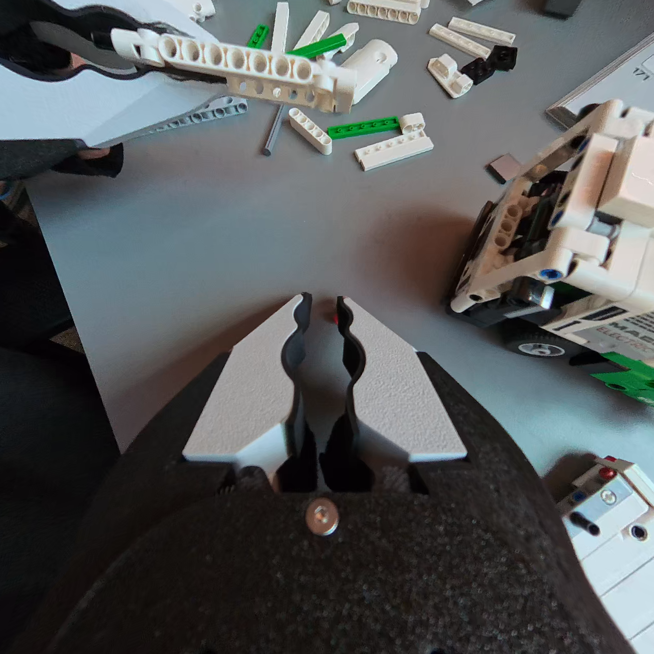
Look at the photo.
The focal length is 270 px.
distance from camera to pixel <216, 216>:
18 cm.
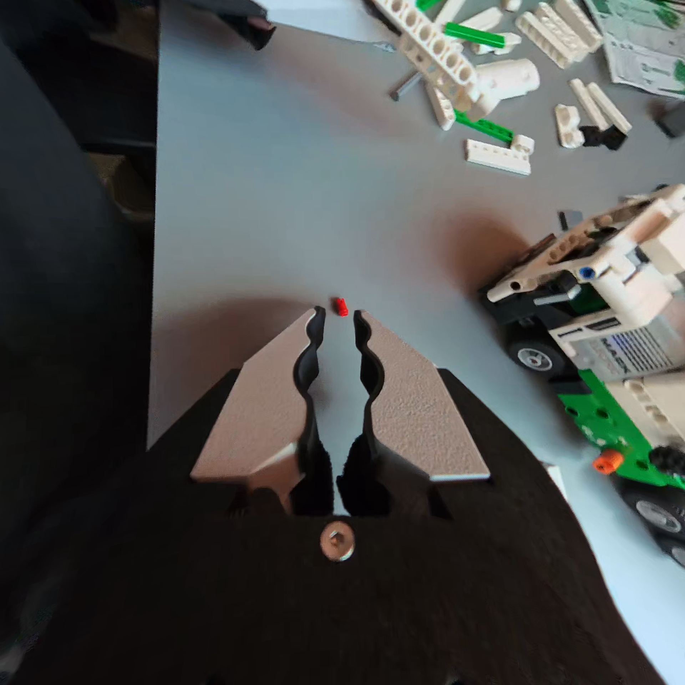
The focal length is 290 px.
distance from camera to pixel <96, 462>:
17 cm.
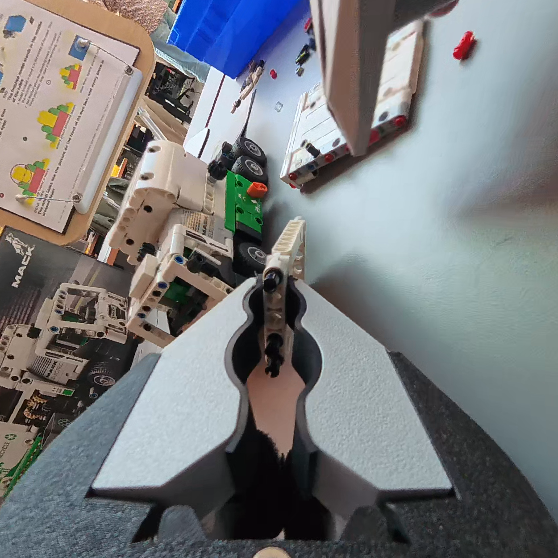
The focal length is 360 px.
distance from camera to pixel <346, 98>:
14 cm.
